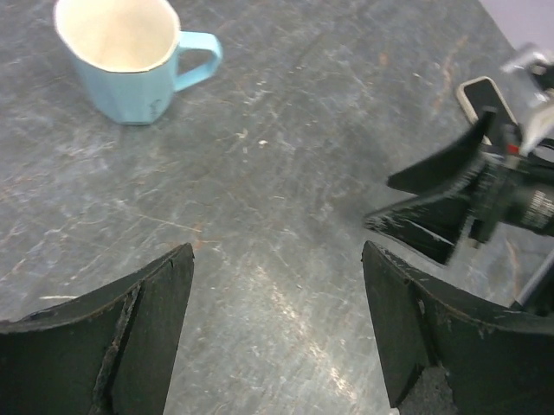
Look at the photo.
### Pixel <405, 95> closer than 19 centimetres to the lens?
Nope.

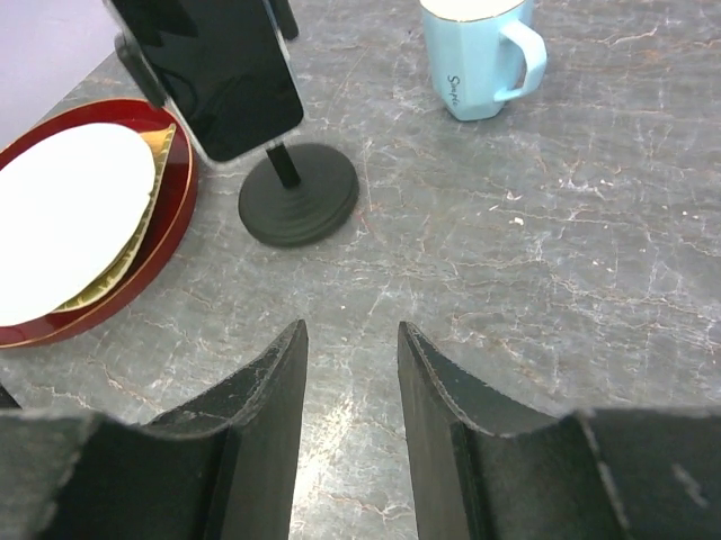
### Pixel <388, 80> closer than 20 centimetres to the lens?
Nope.

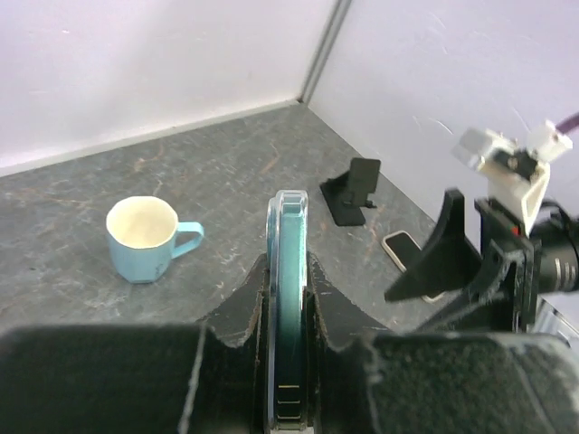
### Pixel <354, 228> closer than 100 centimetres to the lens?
Yep.

